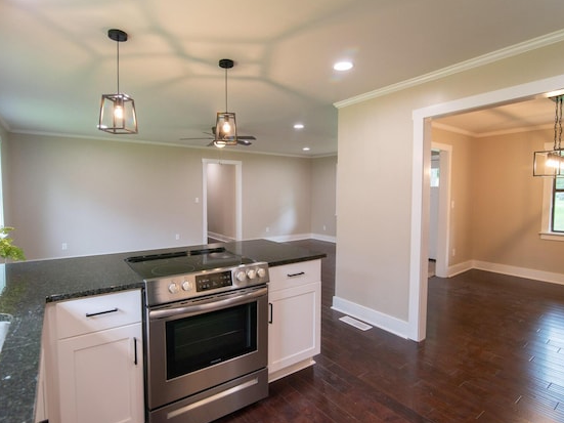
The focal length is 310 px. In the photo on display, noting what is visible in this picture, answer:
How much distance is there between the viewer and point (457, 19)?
1946 millimetres

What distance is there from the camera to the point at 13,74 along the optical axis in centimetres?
268

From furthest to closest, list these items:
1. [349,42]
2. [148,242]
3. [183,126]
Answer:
[148,242], [183,126], [349,42]

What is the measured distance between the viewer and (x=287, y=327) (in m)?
2.27

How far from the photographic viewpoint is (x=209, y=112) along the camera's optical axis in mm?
4060

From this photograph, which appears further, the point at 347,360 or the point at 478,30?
the point at 347,360

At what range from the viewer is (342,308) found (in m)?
3.71

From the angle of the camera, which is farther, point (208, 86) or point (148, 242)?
point (148, 242)

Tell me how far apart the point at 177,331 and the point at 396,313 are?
2296mm

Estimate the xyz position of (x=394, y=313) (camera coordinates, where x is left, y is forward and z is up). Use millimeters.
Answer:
(-1125, 3195, -1032)

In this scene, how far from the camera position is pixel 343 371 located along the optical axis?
8.23 ft

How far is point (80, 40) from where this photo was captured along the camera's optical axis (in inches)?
83.3

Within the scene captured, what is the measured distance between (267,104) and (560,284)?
504 centimetres

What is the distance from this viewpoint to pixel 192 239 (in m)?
6.99

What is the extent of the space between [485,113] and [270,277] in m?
3.72

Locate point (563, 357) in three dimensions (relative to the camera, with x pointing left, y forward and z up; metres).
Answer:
(-2.41, 2.80, -1.26)

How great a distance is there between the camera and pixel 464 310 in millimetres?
3798

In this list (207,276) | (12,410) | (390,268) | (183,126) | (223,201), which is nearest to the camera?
(12,410)

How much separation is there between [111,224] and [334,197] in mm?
5468

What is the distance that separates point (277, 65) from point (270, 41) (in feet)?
1.28

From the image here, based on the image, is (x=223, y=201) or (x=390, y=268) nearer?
(x=390, y=268)

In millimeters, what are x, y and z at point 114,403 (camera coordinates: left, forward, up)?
(887, 1591, -1009)

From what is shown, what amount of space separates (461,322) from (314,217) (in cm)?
583
